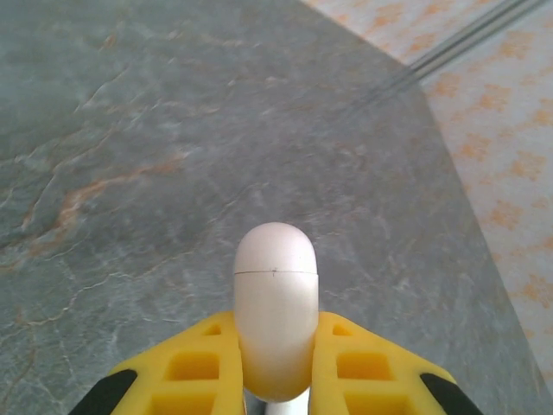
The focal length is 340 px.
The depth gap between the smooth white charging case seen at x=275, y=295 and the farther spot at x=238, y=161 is 7in.
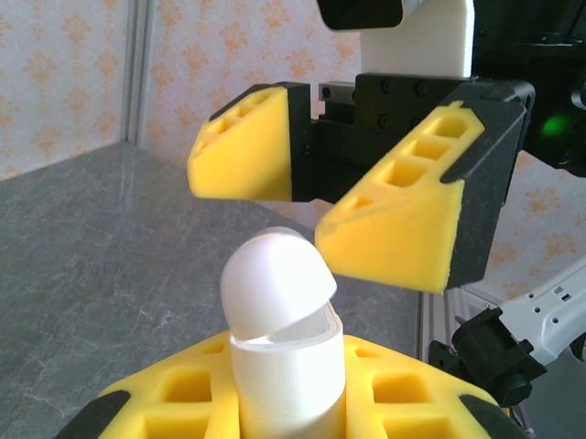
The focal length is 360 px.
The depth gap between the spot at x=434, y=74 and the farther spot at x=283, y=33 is 20in.
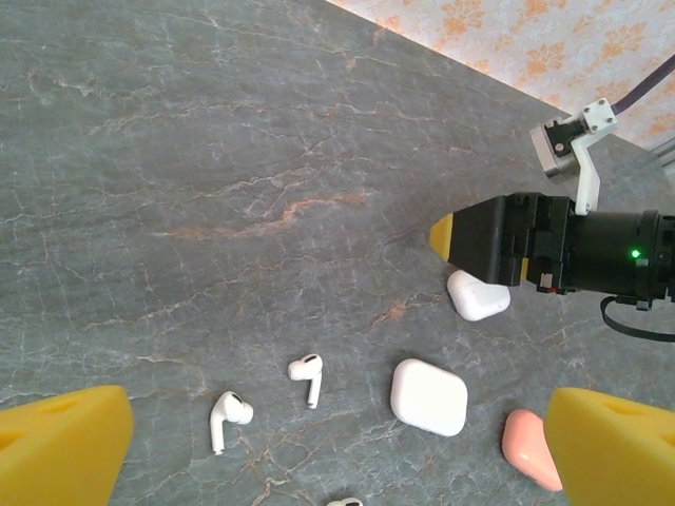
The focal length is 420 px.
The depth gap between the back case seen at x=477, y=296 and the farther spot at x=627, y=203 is 9in.
